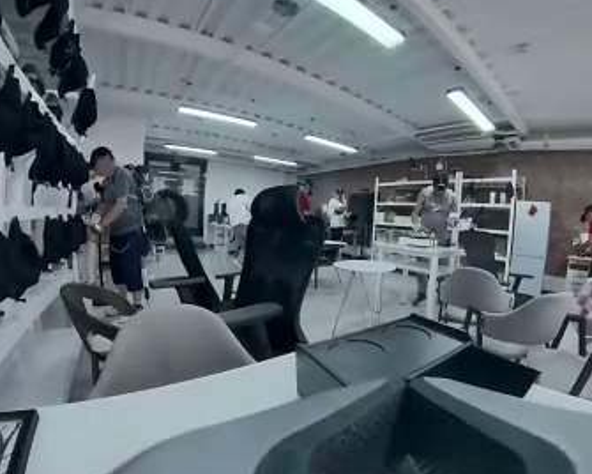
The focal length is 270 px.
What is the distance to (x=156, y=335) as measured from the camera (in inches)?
25.61

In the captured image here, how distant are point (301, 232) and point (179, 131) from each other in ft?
16.866

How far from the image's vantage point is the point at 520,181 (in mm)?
3193

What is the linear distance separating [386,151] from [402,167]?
487mm

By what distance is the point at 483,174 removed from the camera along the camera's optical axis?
12.351ft

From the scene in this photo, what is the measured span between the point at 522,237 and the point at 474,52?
258.3 centimetres

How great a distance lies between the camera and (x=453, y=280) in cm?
133.0

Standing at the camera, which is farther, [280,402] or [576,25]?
[576,25]

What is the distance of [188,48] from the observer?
8.480 feet

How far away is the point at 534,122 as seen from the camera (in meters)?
2.824

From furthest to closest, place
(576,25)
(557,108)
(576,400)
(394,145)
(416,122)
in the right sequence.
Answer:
(394,145), (416,122), (557,108), (576,25), (576,400)

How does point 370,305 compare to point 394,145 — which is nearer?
point 370,305

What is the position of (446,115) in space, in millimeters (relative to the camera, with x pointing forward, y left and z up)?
(3584, -2247, 2014)

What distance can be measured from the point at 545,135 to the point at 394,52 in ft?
9.138

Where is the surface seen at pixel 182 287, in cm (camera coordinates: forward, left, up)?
(120.4, 49.9, -21.1)

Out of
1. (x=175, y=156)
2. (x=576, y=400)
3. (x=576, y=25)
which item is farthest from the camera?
(x=175, y=156)

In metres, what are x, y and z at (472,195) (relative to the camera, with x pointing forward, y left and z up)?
(3.633, -2.789, 0.728)

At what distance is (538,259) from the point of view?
2.599 meters

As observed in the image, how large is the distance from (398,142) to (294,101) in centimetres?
202.7

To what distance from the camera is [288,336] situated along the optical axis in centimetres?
101.4

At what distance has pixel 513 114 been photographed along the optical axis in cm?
260.4

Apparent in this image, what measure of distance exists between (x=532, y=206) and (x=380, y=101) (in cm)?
276.9

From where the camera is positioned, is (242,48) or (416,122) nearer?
(242,48)
